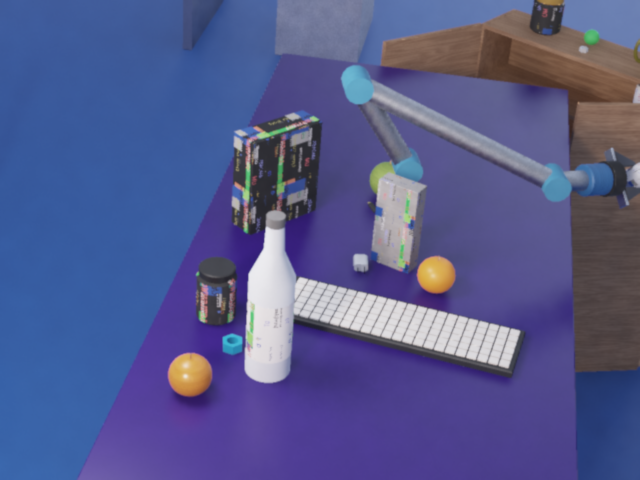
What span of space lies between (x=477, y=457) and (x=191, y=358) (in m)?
0.480

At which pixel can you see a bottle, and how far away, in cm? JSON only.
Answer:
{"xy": [270, 307], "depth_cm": 193.3}

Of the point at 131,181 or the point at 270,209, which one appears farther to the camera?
the point at 131,181

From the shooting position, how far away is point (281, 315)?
1.947m

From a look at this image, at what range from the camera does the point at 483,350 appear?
82.74 inches

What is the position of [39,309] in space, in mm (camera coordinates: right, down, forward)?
(-789, 196, 3414)

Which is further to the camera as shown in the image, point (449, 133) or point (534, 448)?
point (449, 133)

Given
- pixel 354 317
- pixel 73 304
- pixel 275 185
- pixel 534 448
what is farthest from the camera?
pixel 73 304

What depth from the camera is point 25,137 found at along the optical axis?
4267 mm

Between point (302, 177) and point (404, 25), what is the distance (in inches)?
122.29

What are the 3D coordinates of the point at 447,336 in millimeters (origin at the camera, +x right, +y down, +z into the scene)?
(224, 169, 2129)

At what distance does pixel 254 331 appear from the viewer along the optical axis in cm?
196.9

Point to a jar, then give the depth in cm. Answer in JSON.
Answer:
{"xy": [216, 291], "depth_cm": 209.2}

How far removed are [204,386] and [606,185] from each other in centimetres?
90.1

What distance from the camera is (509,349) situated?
2.109 meters

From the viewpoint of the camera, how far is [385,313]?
7.136ft

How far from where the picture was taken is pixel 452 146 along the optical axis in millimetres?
2781

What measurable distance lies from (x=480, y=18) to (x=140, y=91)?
1.726 m

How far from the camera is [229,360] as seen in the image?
6.749 ft
